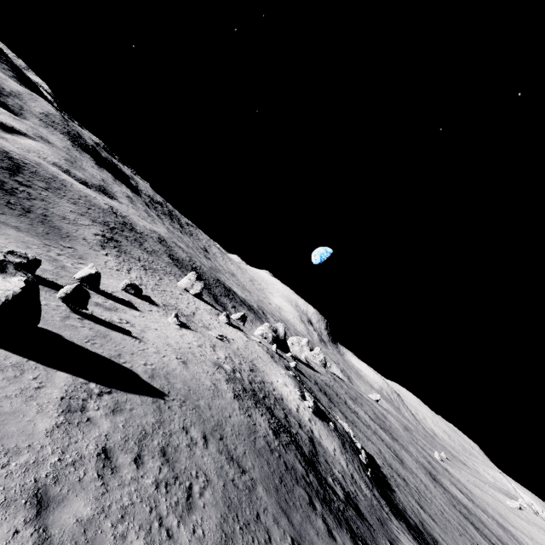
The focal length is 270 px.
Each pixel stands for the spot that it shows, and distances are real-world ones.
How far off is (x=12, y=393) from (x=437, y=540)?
154ft

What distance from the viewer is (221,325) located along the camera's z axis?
1993 inches

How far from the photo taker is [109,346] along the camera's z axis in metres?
14.4

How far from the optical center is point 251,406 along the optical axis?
20.4 m

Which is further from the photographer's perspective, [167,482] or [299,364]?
[299,364]

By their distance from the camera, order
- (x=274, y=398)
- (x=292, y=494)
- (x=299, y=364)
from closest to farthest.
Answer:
(x=292, y=494), (x=274, y=398), (x=299, y=364)

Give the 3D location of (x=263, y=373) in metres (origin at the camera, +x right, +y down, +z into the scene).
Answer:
(-1.13, 12.79, 34.53)

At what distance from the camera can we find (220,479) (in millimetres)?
10195

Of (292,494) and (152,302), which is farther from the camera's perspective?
(152,302)

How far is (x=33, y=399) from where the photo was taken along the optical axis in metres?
8.06

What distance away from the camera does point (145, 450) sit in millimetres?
8977

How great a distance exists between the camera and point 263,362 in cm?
4019

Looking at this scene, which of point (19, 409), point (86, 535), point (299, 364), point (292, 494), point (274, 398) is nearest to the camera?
point (86, 535)

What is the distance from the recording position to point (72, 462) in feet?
22.9

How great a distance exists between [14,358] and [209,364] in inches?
592

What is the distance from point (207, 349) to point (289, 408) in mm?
10811

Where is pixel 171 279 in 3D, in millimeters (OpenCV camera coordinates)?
(-23631, 1695, 63812)

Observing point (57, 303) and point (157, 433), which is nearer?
point (157, 433)

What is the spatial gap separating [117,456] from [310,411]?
27800mm

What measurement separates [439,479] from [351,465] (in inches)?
3005

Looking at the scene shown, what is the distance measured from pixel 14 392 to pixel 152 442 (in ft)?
14.5

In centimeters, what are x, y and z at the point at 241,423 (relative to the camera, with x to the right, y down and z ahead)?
(-184, 894, 1611)

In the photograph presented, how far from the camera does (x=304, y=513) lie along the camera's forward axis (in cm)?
1235
